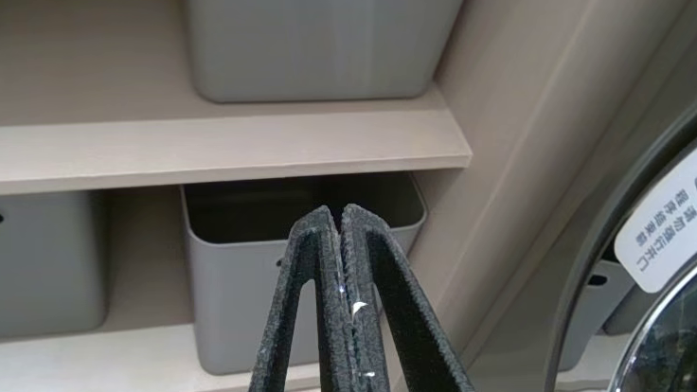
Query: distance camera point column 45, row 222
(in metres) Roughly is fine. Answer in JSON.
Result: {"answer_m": 0.63}
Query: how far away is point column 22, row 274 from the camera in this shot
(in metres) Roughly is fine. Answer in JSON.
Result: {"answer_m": 0.68}
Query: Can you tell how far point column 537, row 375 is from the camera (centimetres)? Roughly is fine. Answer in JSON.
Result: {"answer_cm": 51}
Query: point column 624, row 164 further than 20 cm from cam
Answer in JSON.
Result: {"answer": true}
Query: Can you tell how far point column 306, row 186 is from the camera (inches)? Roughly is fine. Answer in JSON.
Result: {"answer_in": 36}
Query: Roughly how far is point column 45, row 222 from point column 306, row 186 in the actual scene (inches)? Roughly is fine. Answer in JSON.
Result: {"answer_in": 15}
